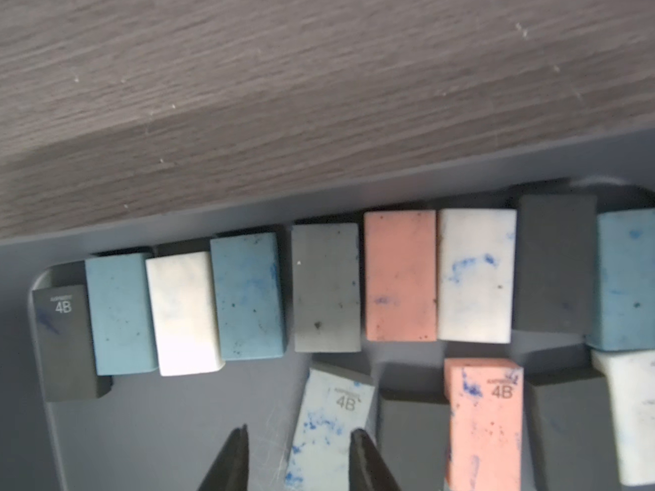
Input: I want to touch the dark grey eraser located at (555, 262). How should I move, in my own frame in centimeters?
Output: right 8.4 centimetres, up 3.4 centimetres, forward 3.9 centimetres
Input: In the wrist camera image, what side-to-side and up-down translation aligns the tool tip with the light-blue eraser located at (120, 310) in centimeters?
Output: left 7.4 centimetres, up 1.1 centimetres
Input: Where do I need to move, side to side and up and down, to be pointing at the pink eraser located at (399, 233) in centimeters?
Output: right 3.2 centimetres, up 4.1 centimetres
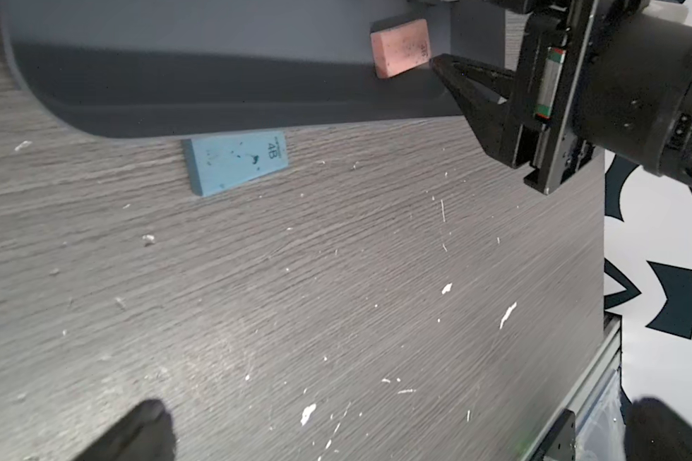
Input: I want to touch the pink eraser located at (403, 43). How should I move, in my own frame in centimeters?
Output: right 0.9 centimetres, up 1.9 centimetres, forward 22.3 centimetres
